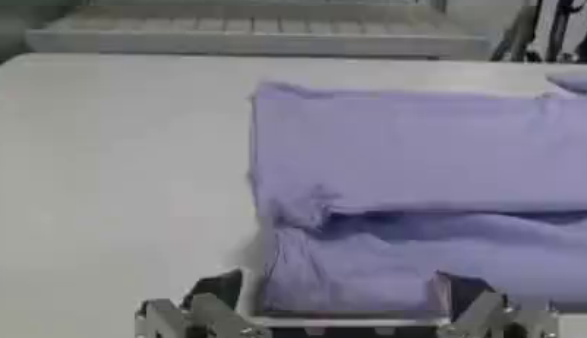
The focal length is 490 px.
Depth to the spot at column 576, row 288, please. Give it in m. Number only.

0.234

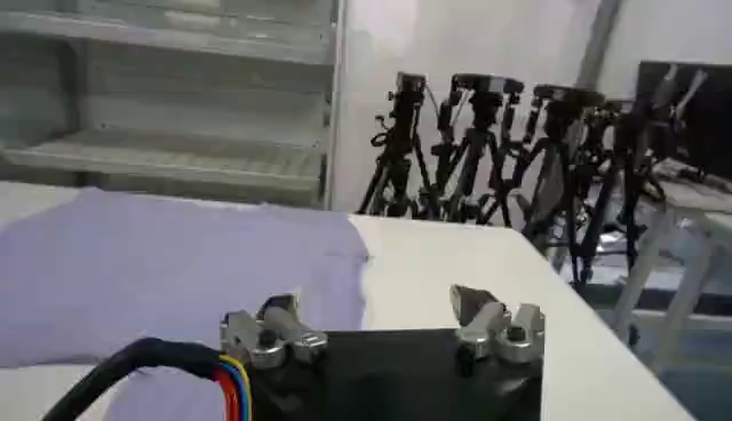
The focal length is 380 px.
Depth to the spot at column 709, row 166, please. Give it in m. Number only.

1.386

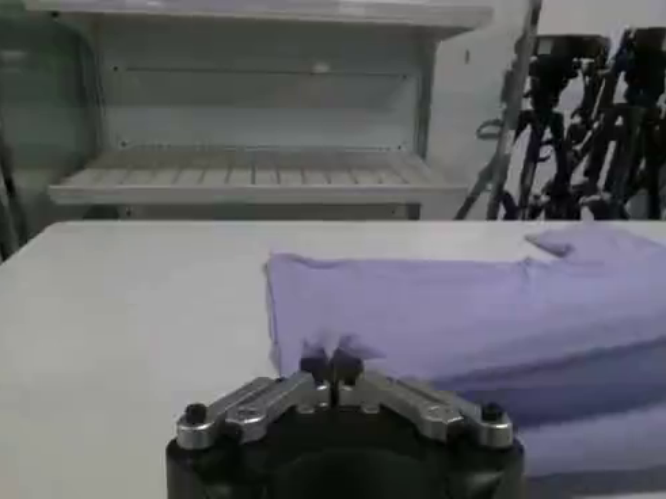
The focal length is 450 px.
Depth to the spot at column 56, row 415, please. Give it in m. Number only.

0.267

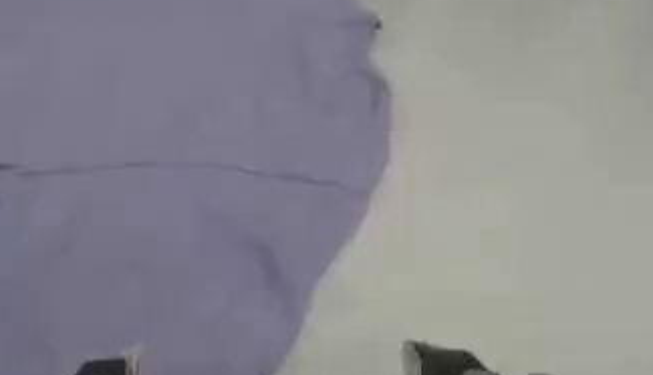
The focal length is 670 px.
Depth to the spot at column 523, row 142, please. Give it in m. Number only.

0.419

